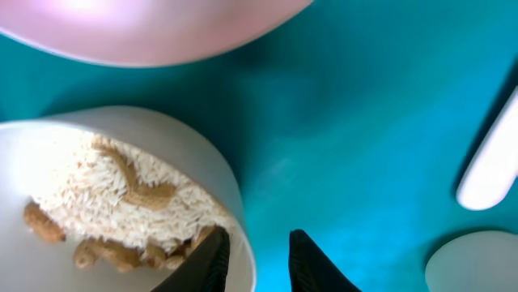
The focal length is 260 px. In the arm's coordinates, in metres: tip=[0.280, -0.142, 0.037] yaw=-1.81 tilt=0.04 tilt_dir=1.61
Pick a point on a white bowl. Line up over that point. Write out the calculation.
White bowl: pixel (38, 268)
Going straight down, the gripper lands at: (260, 176)
Gap right in the image ≈ -0.105 m
Gap up in the image ≈ -0.035 m
Image right, in the arm's axes = (cos(yaw), sin(yaw)) = (cos(-1.81), sin(-1.81)) = (-0.237, -0.972)
Image up, in the arm's axes = (-sin(yaw), cos(yaw)) = (0.972, -0.237)
Move = gap right × image right + gap up × image up = -0.105 × (-0.237, -0.972) + (-0.035) × (0.972, -0.237) = (-0.009, 0.110) m
Target = tip + move = (0.280, -0.142) + (-0.009, 0.110) = (0.271, -0.032) m
Distance to move = √((-0.009)² + 0.110²) = 0.110 m
Lined up before moving (within 0.02 m)? 0.110 ≥ 0.02, so no
